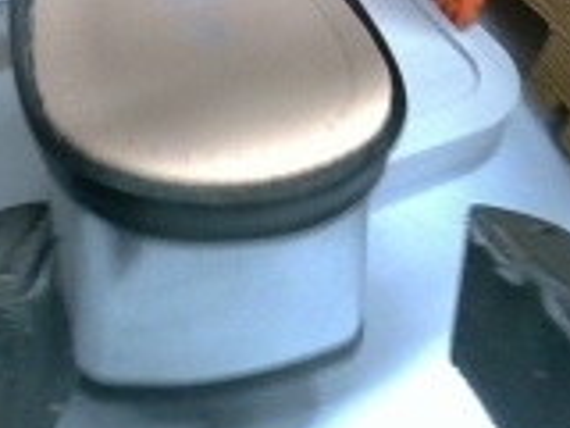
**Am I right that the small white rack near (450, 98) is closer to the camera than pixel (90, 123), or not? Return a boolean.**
false

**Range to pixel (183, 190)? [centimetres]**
Maybe 9.2 centimetres.

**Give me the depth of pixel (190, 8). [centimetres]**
Its depth is about 11.4 centimetres.

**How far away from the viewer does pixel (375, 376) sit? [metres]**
Maybe 0.148 metres.

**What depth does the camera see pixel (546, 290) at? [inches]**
It's about 3.6 inches away.

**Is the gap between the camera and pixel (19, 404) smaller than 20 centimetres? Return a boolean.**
true

